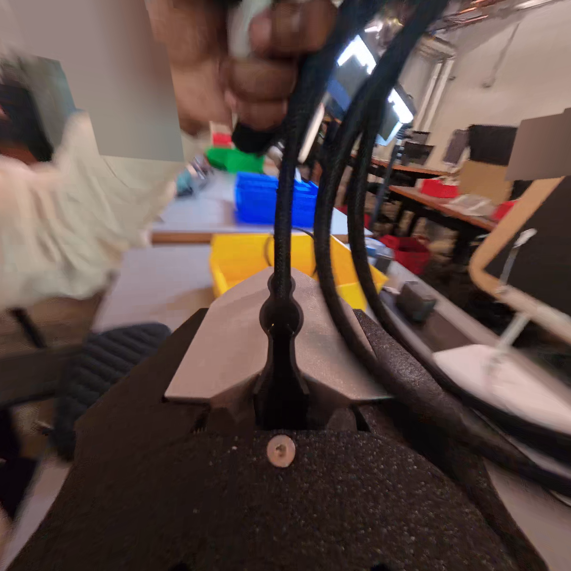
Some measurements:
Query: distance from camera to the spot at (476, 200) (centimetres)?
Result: 166.0
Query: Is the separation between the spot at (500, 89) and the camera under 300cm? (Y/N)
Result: N
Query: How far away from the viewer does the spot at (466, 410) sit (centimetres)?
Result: 34.3
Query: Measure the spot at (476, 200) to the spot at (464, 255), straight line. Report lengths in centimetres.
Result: 39.7
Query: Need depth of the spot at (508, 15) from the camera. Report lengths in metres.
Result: 3.572
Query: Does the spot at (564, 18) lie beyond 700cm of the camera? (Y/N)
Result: N
